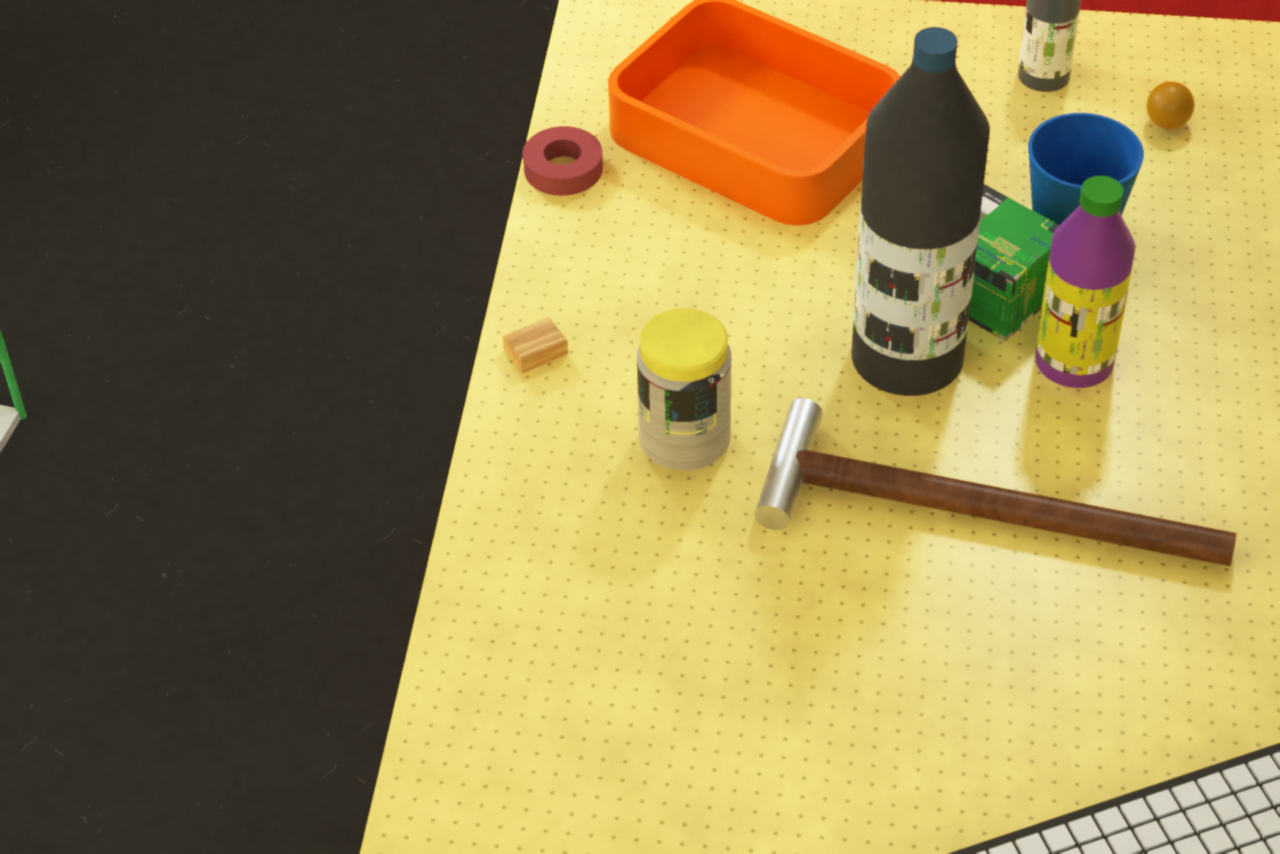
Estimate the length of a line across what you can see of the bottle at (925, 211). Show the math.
True size ≈ 8.6 cm
Endpoints: (861, 206), (980, 216)
Size in the image = √((980 - 861)² + (216 - 206)²) = 119 px
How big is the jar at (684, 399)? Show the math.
True size ≈ 12.3 cm
Endpoints: (684, 308), (684, 469)
Size in the image = 469 - 308 = 161 px
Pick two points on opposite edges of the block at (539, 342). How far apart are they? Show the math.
True size ≈ 4.5 cm
Endpoints: (509, 355), (561, 333)
Size in the image = √((561 - 509)² + (355 - 333)²) = 56 px
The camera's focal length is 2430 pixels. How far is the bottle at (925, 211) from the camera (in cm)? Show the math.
Distance = focal length · true size / size in the image = 2430 · 8.6 / 119 = 175.6 cm
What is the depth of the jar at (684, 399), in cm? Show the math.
Distance = focal length · true size / size in the image = 2430 · 12.3 / 161 = 185.6 cm
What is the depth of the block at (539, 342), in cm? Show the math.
Distance = focal length · true size / size in the image = 2430 · 4.5 / 56 = 195.3 cm
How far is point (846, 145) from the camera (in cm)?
198.3
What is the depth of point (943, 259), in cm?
176.3
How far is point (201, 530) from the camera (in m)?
2.847
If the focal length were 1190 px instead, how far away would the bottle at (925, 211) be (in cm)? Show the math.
Distance = focal length · true size / size in the image = 1190 · 8.6 / 119 = 86.0 cm
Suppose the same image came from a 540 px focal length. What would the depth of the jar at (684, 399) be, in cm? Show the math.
Distance = focal length · true size / size in the image = 540 · 12.3 / 161 = 41.3 cm
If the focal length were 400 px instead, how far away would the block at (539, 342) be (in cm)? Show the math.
Distance = focal length · true size / size in the image = 400 · 4.5 / 56 = 32.1 cm
